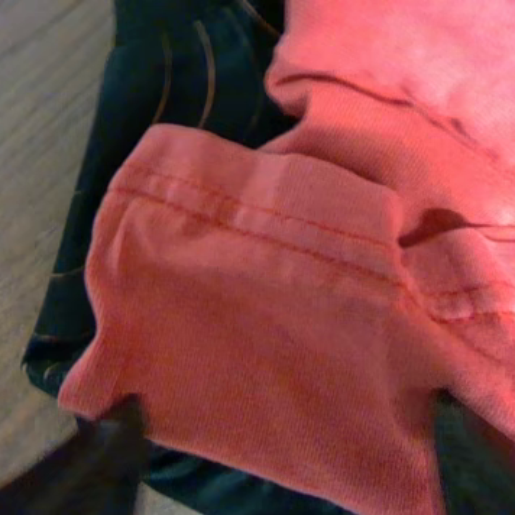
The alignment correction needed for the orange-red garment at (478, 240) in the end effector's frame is 41 mm right and 33 mm up.
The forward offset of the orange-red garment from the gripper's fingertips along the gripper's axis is 21 mm.
